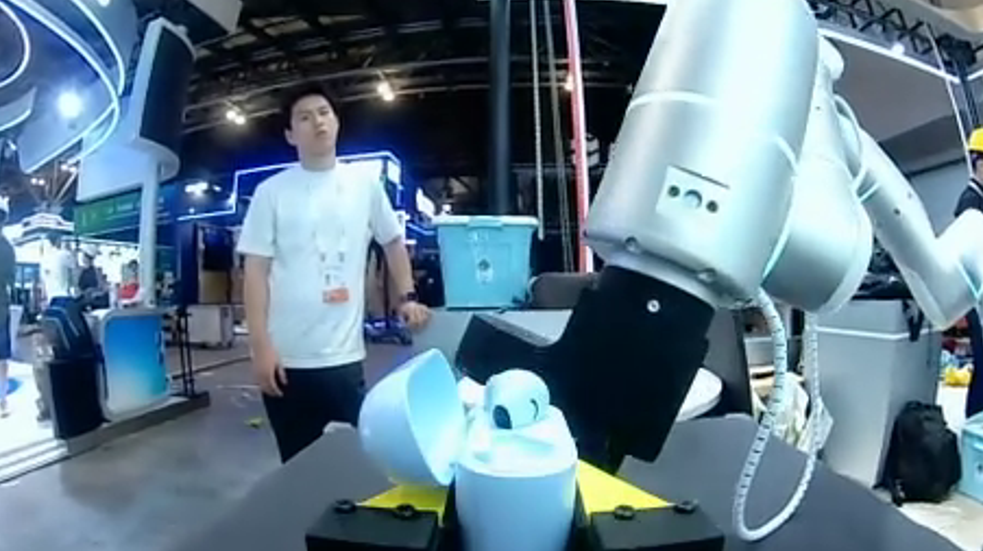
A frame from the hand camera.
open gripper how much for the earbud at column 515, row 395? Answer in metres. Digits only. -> 0.014
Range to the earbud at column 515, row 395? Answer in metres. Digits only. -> 0.096
